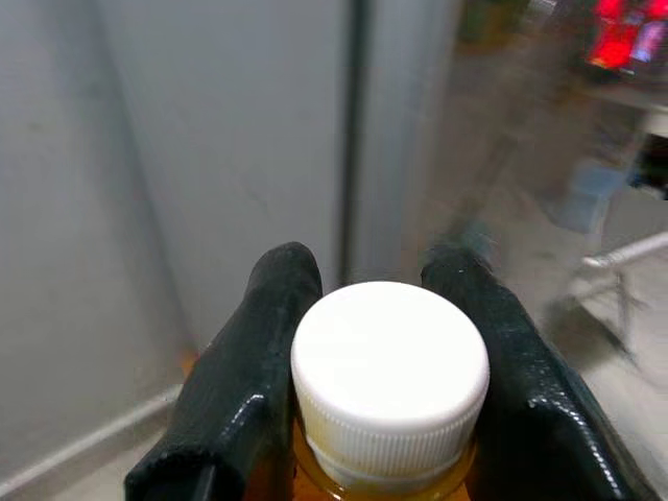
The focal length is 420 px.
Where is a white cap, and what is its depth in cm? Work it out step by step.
Position in the image: (389, 367)
Edges: (294, 388), (487, 388)
Size in the image = 487 - 294 = 193 px
Physical size: about 2.7 cm
Depth = focal length * physical size / size in the image = 420 * 2.7 / 193 = 5.9 cm
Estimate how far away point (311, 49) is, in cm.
20.0
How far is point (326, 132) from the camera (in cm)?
21.7
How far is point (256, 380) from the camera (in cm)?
5.7
